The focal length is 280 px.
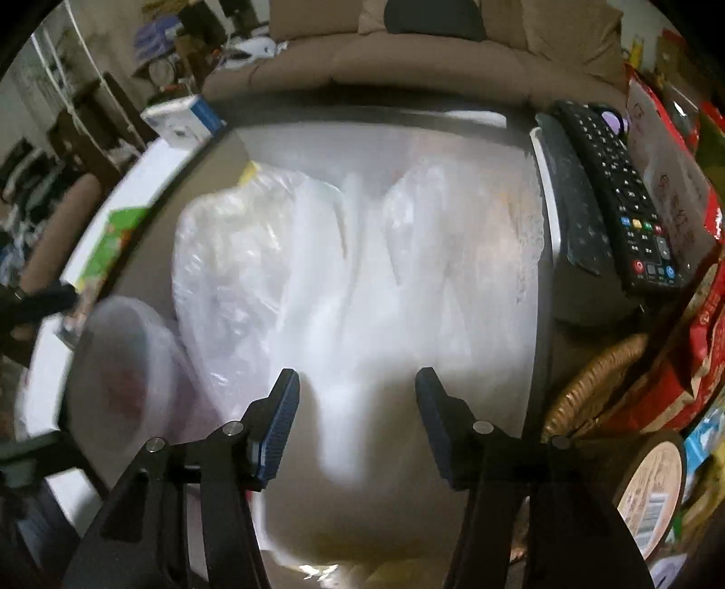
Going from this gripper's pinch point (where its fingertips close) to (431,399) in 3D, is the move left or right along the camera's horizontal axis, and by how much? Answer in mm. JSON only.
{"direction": "right", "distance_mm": 26}

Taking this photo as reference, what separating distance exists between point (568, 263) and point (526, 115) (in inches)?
31.63

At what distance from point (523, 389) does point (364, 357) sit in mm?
76

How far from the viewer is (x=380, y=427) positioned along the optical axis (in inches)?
4.66

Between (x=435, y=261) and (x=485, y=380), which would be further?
(x=435, y=261)

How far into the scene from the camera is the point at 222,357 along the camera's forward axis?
145 mm

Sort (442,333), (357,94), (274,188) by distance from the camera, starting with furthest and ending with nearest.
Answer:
(357,94) → (274,188) → (442,333)

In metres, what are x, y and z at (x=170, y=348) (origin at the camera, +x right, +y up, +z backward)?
(-0.101, -0.026, -0.127)

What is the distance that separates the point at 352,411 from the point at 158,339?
0.367ft

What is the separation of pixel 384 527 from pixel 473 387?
0.08 metres

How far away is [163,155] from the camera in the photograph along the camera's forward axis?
460 millimetres

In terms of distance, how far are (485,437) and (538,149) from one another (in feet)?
0.71

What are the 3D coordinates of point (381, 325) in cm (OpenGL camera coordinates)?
(1.2, -1.2, -13.3)

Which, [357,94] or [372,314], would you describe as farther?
[357,94]

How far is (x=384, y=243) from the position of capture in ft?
0.49

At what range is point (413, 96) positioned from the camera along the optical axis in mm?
666

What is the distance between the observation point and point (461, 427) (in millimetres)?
74

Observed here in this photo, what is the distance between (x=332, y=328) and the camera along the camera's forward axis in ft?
0.44

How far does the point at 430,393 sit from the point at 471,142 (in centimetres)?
19.0

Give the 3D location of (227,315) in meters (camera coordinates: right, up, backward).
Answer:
(-0.073, -0.008, -0.148)

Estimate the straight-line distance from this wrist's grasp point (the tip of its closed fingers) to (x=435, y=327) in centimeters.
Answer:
4.4

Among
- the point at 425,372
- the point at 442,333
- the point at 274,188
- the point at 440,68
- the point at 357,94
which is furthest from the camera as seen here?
the point at 357,94

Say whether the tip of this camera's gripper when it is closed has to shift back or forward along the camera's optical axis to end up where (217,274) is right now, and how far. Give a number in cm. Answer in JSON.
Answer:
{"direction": "forward", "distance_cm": 2.1}

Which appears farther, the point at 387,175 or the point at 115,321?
the point at 387,175

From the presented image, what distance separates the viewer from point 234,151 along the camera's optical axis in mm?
244

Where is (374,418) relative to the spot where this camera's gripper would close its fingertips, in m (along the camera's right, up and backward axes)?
(0.007, -0.017, 0.009)

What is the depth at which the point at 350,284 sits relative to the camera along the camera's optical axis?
0.462ft
